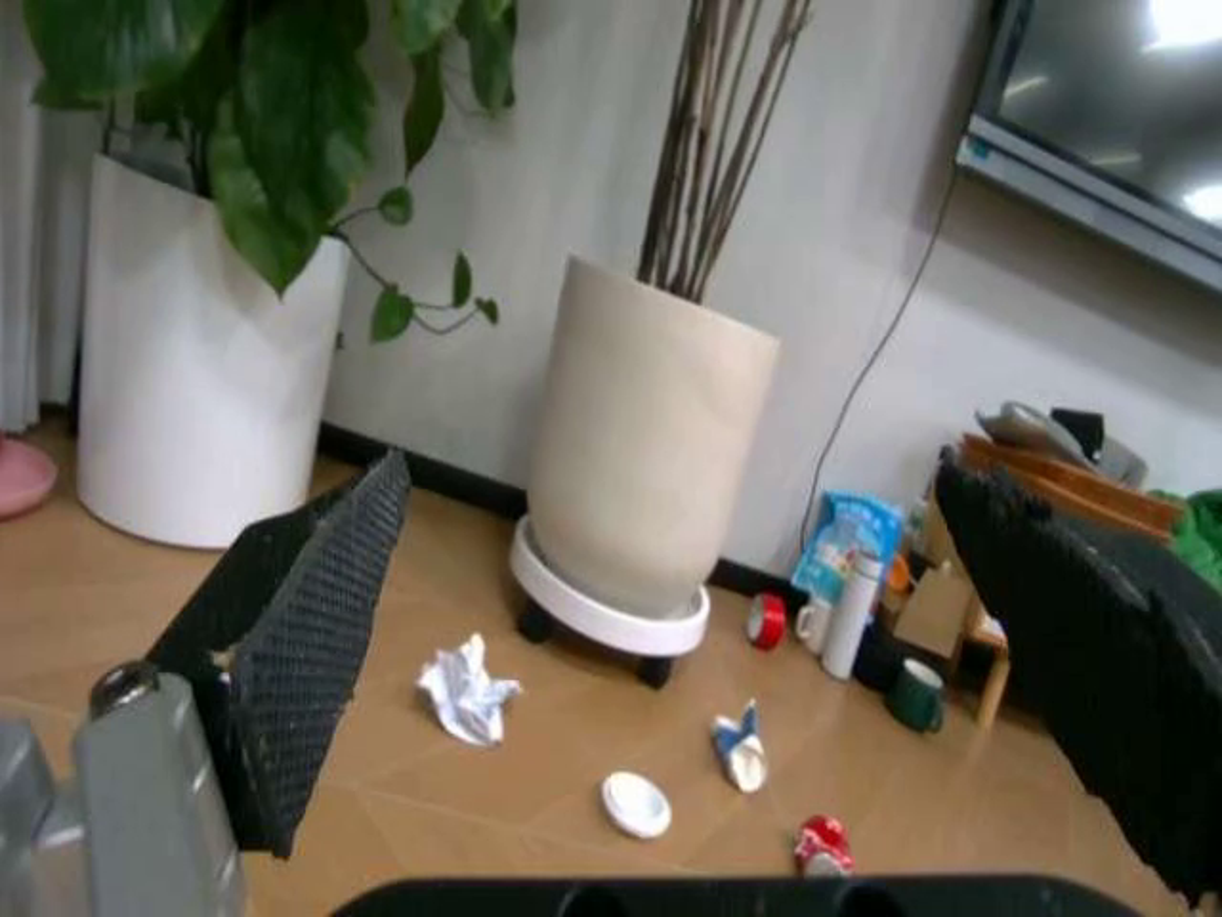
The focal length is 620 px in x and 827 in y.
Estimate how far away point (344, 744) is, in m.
0.757
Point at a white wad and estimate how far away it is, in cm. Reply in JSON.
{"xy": [464, 690], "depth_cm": 83.9}
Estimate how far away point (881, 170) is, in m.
1.477
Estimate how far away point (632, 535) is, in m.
1.009
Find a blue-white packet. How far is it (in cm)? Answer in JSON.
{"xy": [739, 751], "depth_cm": 94.9}
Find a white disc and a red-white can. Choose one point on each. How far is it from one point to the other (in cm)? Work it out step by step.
White disc: at (632, 805), depth ≈ 81.8 cm
Red-white can: at (825, 841), depth ≈ 84.7 cm
Offset across the image ≈ 27.3 cm
Depth offset = 84.7 − 81.8 = 2.9 cm
Total distance = √(offset across the image² + depth offset²) = √(27.3² + 2.9²) = 27.5 cm
